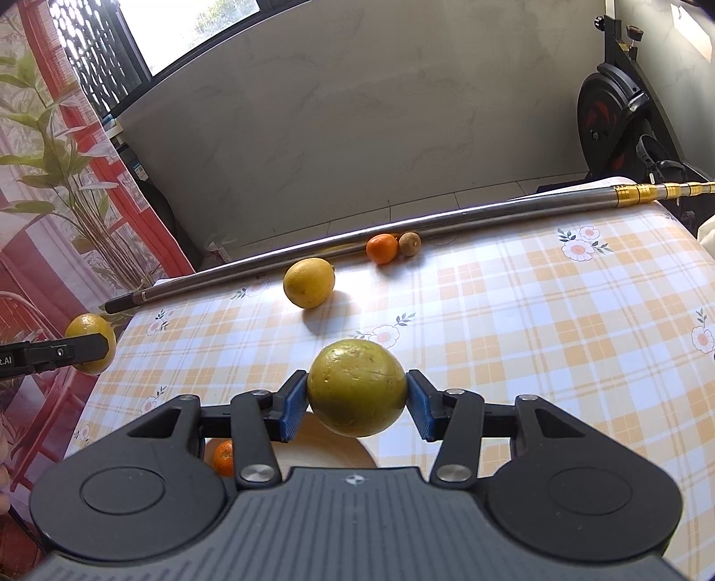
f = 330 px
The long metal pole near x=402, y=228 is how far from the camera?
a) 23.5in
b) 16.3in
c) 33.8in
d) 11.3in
b) 16.3in
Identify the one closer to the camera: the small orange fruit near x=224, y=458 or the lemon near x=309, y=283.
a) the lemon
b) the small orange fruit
b) the small orange fruit
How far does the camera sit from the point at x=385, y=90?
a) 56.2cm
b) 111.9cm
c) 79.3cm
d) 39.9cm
b) 111.9cm
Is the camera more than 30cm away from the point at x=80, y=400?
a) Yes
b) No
a) Yes
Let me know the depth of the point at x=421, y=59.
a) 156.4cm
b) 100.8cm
b) 100.8cm
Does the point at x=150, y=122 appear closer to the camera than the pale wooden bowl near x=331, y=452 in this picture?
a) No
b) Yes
a) No
